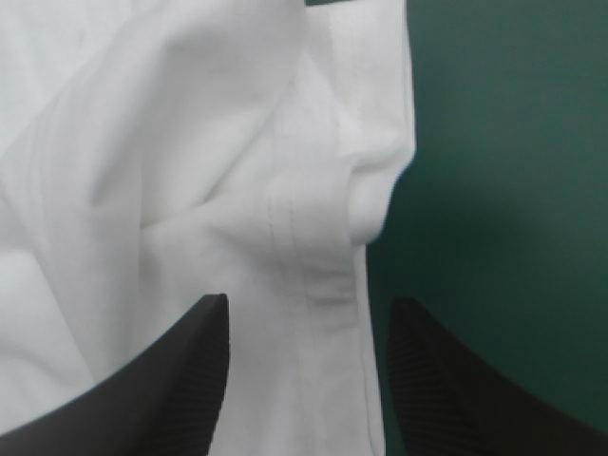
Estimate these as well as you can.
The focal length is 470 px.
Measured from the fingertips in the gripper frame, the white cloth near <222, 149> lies 3 centimetres to the left, 4 centimetres up and 4 centimetres forward.
